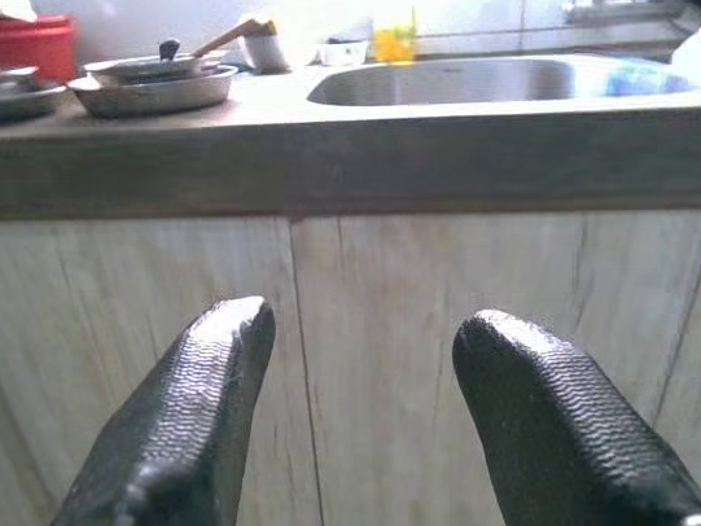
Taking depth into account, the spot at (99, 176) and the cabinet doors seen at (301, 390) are 31.7 centimeters apart.
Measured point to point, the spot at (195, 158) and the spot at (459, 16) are 62.4 centimeters apart.
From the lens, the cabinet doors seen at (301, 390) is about 61.1 centimeters away.
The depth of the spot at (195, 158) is 47.5 centimeters.
